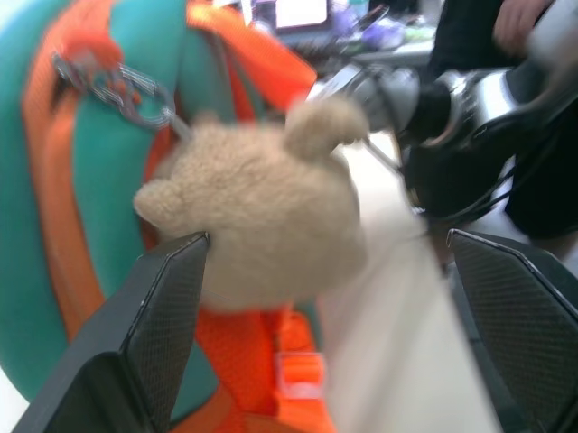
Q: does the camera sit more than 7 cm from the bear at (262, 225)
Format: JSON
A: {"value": true}
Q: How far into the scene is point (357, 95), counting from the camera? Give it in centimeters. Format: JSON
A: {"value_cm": 30.3}
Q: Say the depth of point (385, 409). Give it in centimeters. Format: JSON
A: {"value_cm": 26.7}
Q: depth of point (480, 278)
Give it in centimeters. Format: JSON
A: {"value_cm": 8.8}
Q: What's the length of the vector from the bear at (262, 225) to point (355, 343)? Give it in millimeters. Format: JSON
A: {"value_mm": 239}
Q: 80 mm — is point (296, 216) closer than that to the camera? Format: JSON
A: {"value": false}
